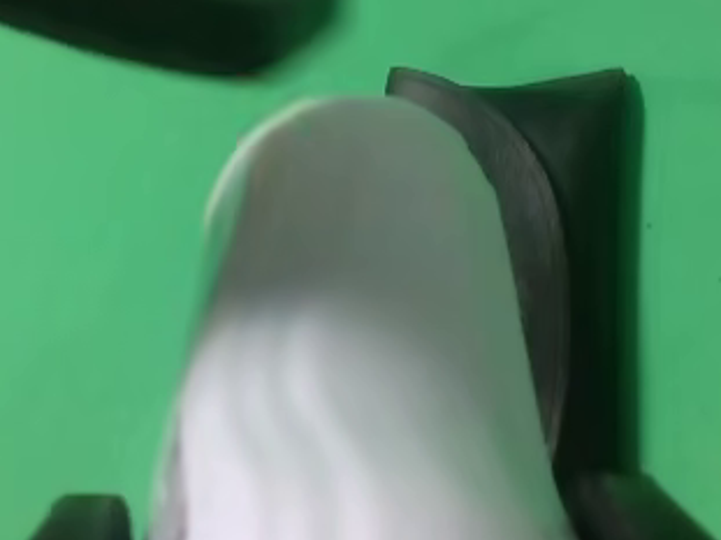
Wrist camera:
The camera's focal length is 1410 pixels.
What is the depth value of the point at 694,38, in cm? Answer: 40.6
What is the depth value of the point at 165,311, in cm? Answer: 53.0
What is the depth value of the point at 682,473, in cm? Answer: 37.7
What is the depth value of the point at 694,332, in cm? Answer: 38.4
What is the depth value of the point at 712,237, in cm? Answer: 38.7
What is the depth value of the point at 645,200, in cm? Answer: 40.4
